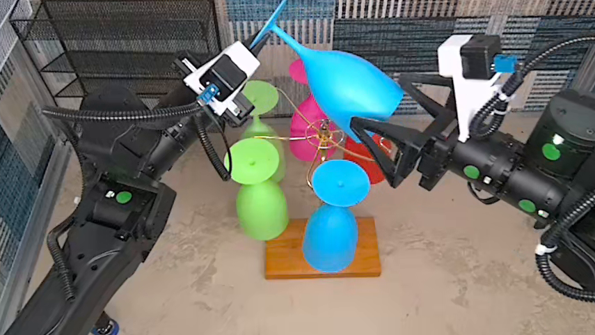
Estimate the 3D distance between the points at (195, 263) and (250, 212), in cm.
25.9
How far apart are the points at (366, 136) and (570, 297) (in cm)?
22.9
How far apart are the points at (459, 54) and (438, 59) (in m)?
0.02
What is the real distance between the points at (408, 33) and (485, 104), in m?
0.68
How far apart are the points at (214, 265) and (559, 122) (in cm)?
71.6
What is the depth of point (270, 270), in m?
0.97
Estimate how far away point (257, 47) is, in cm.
57.8
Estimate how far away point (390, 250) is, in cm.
101.4
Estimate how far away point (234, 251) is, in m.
1.01
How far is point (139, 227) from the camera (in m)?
0.52
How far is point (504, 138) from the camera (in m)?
0.50
